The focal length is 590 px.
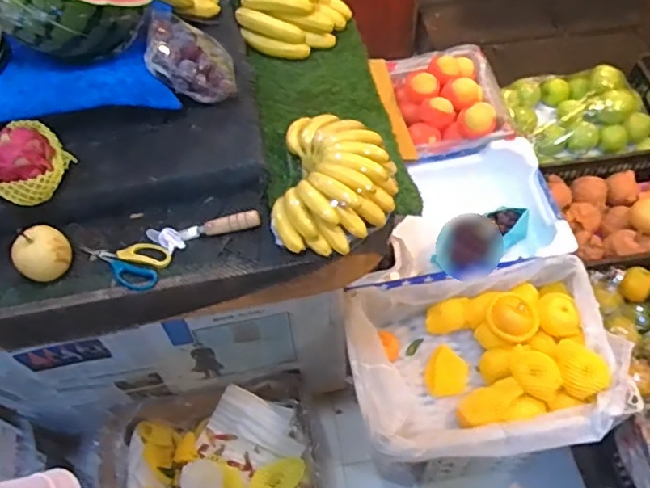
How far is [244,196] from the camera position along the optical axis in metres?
0.96

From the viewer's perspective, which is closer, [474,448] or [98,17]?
[98,17]

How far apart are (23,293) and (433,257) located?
3.106ft

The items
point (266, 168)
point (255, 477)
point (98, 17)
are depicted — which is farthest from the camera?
point (255, 477)

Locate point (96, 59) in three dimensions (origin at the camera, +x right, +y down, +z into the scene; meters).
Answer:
(-0.365, -0.295, 0.943)

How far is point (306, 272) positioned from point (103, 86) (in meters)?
0.42

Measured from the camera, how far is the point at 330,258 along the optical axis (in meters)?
0.91

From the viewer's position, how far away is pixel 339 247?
35.06 inches

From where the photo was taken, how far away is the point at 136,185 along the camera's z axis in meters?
0.91

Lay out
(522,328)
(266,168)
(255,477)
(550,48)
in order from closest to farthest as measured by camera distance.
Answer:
(266,168) → (522,328) → (255,477) → (550,48)

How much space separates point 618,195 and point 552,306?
0.57 metres

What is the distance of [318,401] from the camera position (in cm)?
164.1

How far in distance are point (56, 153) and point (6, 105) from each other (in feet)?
0.35

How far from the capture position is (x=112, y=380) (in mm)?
1380

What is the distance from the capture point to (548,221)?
4.684 feet

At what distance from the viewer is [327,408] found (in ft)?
5.44

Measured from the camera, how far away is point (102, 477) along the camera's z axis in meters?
1.47

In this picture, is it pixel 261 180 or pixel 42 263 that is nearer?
pixel 42 263

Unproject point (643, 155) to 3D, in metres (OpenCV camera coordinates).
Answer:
(0.938, -0.261, 1.742)

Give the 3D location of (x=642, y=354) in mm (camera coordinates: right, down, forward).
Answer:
(715, 249, 1331)

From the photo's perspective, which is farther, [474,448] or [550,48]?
[550,48]

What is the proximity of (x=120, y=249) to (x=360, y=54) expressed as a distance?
2.001ft

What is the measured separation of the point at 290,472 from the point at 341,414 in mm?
294
